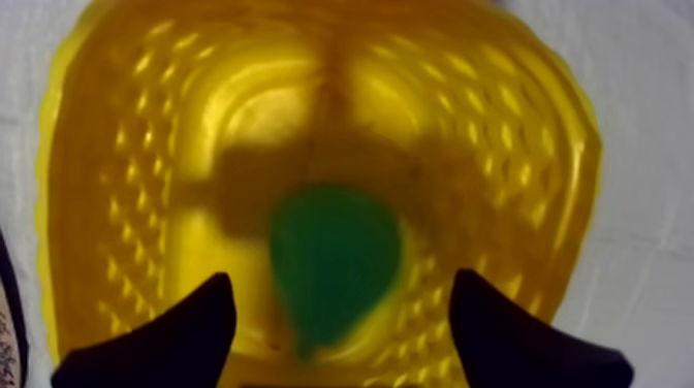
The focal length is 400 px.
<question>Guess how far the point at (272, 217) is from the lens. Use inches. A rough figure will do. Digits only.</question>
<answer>7</answer>
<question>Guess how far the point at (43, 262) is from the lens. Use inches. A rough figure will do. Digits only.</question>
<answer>7</answer>
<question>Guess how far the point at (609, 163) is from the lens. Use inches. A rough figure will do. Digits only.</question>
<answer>9</answer>
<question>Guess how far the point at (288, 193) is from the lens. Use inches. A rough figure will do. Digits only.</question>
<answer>7</answer>
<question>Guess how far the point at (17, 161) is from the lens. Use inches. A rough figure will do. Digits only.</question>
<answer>7</answer>
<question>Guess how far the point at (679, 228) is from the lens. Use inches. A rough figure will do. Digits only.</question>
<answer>10</answer>
